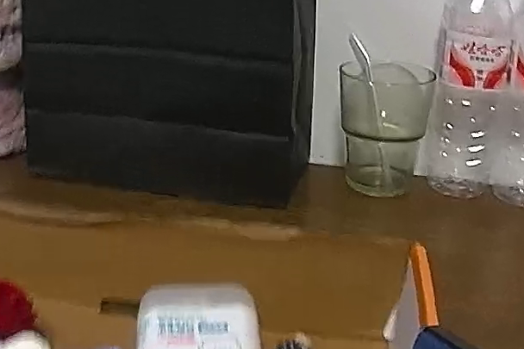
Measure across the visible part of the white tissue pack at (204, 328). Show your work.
True span ≈ 6.3 cm
Opposite edges: (136, 336), (258, 322)
Span in the image = √((258 - 136)² + (336 - 322)²) = 123 px
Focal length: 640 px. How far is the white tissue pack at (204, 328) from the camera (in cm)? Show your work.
Distance = focal length × true span / span in the image = 640 × 6.3 / 123 = 32.8 cm
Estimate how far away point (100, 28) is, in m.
0.54
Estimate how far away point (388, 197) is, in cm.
56.1
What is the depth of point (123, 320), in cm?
39.9
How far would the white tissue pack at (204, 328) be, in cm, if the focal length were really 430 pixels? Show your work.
Distance = focal length × true span / span in the image = 430 × 6.3 / 123 = 22.0 cm
